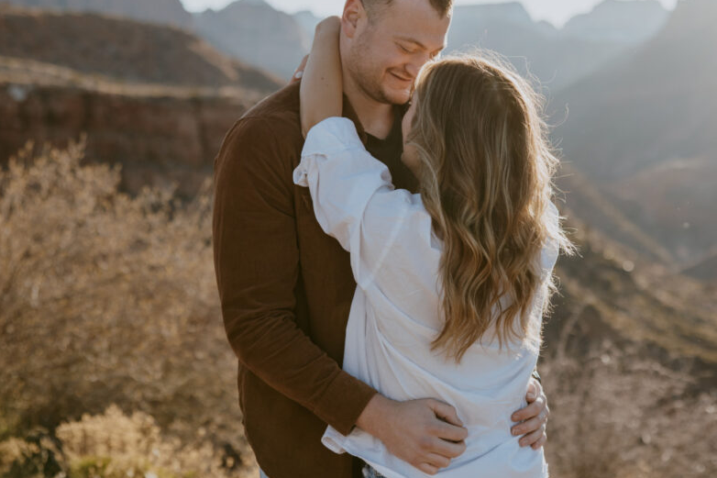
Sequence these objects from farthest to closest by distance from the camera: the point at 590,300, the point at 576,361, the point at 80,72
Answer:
the point at 80,72
the point at 590,300
the point at 576,361

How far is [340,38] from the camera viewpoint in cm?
211

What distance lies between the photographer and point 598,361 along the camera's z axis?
31.3 ft

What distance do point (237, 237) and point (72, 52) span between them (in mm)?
37023

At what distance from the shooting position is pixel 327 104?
189 cm

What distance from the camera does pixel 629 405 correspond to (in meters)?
8.30

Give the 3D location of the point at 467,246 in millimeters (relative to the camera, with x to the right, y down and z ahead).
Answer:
(230, 15, 1519)

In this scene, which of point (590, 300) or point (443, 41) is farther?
point (590, 300)

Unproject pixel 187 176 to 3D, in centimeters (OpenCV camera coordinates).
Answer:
(-478, -175, 2067)

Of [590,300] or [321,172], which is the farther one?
[590,300]

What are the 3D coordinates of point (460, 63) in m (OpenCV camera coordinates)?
(0.24, -0.40, 1.66)

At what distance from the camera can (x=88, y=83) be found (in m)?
23.3

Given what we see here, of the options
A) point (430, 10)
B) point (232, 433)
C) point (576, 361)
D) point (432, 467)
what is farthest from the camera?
point (576, 361)

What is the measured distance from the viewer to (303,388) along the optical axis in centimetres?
167

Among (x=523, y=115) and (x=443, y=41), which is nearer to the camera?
(x=523, y=115)

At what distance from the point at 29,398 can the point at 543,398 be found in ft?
17.2

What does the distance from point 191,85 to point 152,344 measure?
96.4 ft

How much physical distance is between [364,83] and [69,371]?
5424 mm

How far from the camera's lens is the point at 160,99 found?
22.2 meters

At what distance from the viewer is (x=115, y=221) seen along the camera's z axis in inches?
334

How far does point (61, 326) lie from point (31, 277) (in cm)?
50

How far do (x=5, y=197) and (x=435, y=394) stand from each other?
666 cm

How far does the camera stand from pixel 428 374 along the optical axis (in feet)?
5.25
